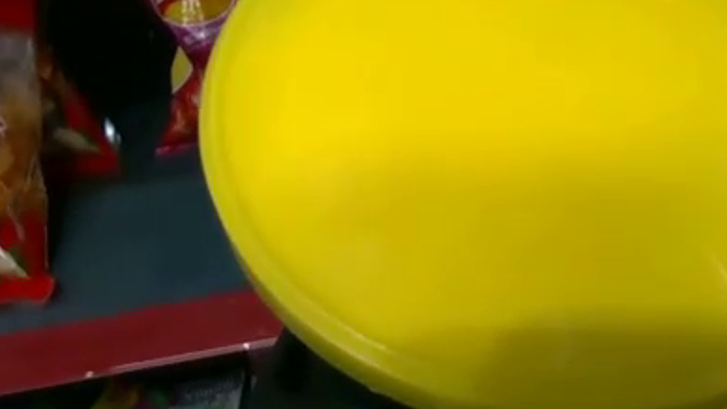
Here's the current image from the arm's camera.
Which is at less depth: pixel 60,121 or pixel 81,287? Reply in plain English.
Of pixel 60,121 and pixel 81,287, the camera is closer to pixel 81,287.
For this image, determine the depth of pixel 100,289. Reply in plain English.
The estimated depth of pixel 100,289 from the camera is 41.4 centimeters.
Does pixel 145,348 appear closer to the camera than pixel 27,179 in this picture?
Yes
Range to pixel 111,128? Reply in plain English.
As far as I can tell, pixel 111,128 is 55.7 centimeters from the camera.
